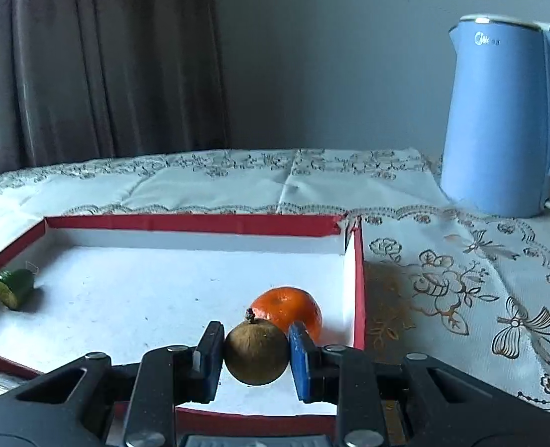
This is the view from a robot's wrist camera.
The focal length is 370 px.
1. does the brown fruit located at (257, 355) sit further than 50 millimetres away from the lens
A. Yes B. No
A
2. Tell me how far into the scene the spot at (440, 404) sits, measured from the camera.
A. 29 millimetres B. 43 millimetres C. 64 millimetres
C
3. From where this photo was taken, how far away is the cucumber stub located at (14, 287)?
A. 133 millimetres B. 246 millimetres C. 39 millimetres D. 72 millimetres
B
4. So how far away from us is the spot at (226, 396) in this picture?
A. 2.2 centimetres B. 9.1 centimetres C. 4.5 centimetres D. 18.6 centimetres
D
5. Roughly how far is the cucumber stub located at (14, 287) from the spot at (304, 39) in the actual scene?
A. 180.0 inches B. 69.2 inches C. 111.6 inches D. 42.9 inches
D
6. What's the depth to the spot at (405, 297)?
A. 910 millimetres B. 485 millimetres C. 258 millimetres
C
